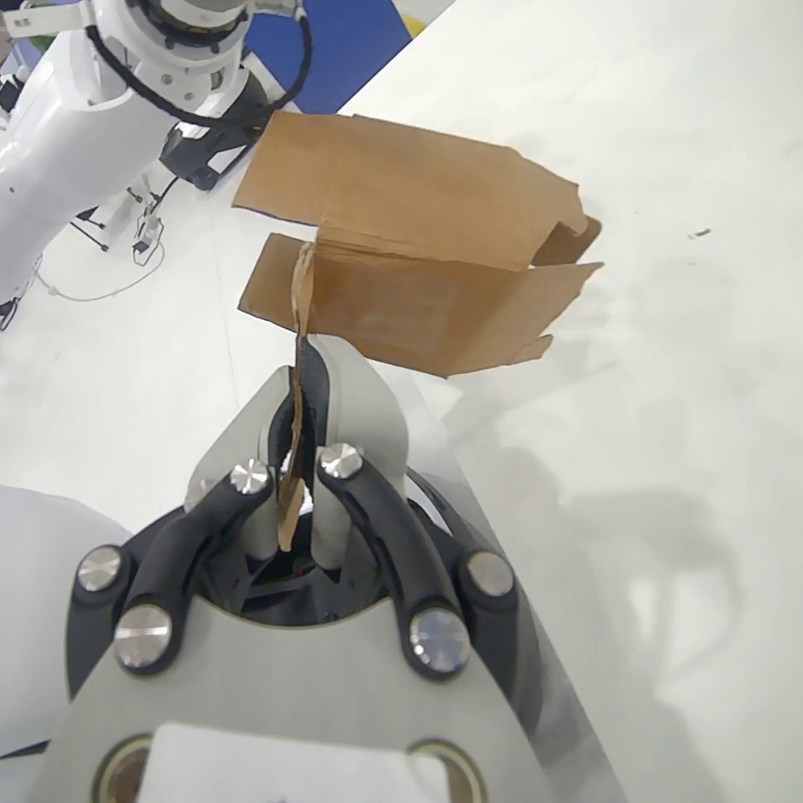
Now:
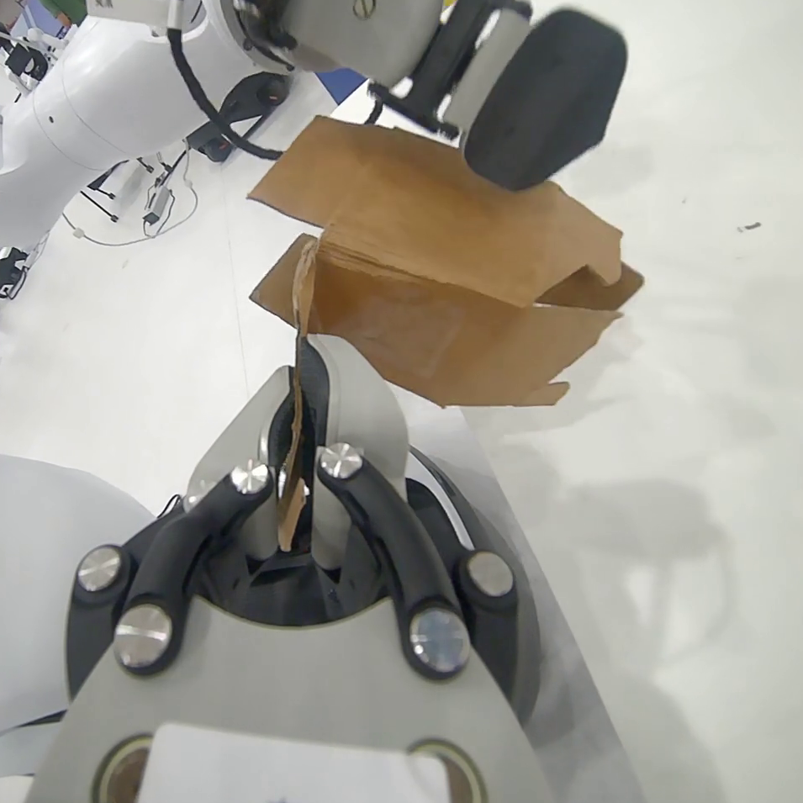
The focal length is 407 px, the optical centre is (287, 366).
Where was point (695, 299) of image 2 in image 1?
[653, 303]
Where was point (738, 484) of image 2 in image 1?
[705, 481]
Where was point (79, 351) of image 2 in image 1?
[70, 379]
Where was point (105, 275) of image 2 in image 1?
[96, 303]
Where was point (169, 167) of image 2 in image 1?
[158, 197]
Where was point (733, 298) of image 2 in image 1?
[689, 300]
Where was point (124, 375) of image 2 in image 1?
[115, 402]
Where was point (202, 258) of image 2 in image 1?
[191, 284]
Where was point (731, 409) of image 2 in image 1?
[694, 408]
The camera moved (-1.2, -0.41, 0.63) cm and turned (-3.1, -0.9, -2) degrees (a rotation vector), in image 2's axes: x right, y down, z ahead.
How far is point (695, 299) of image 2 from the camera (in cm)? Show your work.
Same point in image 1: (653, 303)
Lens distortion: too large to triangulate
Estimated depth ~ 23.8 cm
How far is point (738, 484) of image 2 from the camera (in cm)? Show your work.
Same point in image 1: (705, 481)
Lens distortion: too large to triangulate
Estimated depth ~ 19.7 cm
